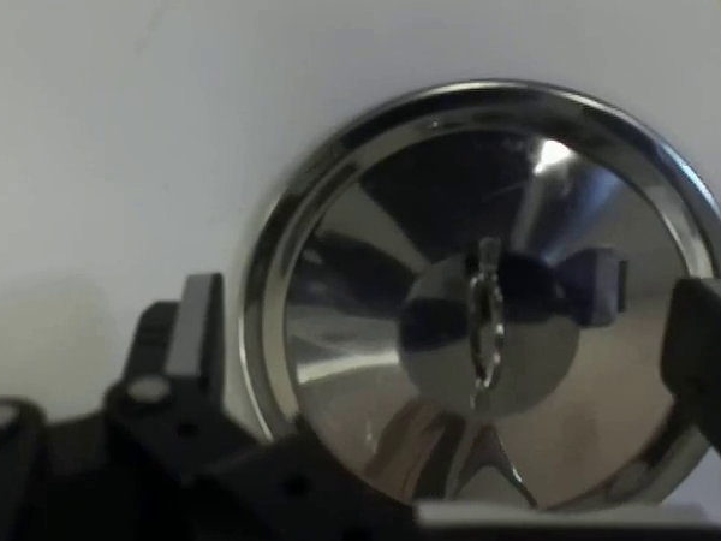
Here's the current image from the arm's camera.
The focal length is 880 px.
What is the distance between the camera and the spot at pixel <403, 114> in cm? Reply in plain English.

The spot at pixel <403, 114> has a depth from the camera of 17.6 cm.

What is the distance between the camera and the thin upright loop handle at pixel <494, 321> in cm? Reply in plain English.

The thin upright loop handle at pixel <494, 321> has a depth from the camera of 18.6 cm.

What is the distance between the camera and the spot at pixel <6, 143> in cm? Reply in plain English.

The spot at pixel <6, 143> has a depth from the camera of 17.7 cm.

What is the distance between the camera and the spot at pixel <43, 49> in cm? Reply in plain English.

The spot at pixel <43, 49> has a depth from the camera of 17.2 cm.

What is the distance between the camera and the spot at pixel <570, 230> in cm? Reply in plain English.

The spot at pixel <570, 230> has a depth from the camera of 18.2 cm.

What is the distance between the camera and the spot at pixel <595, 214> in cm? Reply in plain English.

The spot at pixel <595, 214> has a depth from the camera of 18.1 cm.

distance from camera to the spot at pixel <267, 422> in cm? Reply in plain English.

The z-distance from the camera to the spot at pixel <267, 422> is 19.0 cm.

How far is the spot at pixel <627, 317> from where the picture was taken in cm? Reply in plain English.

The camera sees the spot at pixel <627, 317> at a depth of 18.6 cm.

